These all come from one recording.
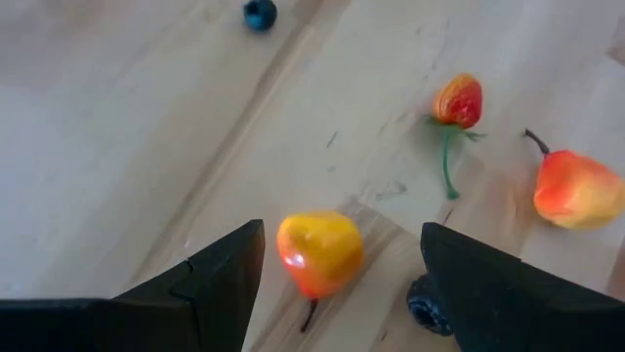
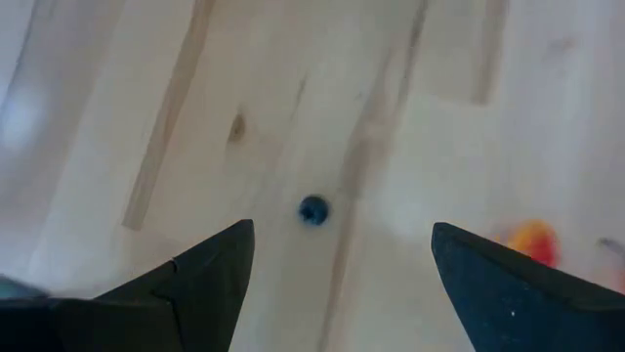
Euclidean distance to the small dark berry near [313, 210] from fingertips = 2.1 inches.
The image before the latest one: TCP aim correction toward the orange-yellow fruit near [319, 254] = Left 0.3 inches; down 0.3 inches.
